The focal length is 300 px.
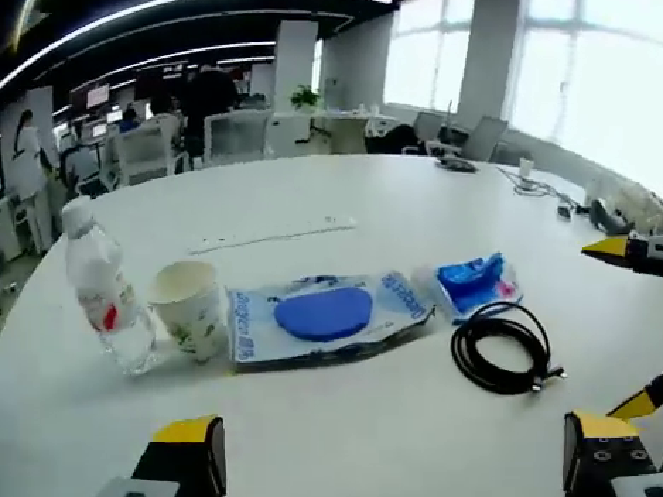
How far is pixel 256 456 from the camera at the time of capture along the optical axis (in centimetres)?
18.4

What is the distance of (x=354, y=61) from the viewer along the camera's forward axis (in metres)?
4.777

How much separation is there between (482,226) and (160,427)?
2.079 feet

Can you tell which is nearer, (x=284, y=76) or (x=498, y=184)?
(x=498, y=184)

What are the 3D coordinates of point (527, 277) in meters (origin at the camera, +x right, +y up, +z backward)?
(0.314, -0.038, -0.406)

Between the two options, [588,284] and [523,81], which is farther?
[523,81]

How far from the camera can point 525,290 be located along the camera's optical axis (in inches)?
14.74

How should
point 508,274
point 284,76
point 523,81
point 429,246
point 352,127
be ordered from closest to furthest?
point 508,274, point 429,246, point 523,81, point 352,127, point 284,76

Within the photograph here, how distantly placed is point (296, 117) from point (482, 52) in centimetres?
202.4

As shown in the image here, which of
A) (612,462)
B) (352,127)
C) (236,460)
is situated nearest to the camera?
(612,462)

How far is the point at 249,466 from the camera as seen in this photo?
176 mm

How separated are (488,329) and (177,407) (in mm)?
339

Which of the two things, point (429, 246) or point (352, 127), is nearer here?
point (429, 246)

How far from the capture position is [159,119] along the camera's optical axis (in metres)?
2.072

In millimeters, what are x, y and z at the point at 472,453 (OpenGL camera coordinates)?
(107, -162, -176)

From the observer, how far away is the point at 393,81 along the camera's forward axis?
385.3 cm

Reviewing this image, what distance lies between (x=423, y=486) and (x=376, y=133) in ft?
8.775

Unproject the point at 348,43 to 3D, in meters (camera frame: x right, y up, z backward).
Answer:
(0.110, 4.051, -4.857)

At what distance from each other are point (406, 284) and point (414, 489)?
226 millimetres

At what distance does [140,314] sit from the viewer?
24.2 centimetres

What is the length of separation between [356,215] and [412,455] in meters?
0.456

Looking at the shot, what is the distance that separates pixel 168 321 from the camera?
231 millimetres

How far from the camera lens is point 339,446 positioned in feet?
0.634
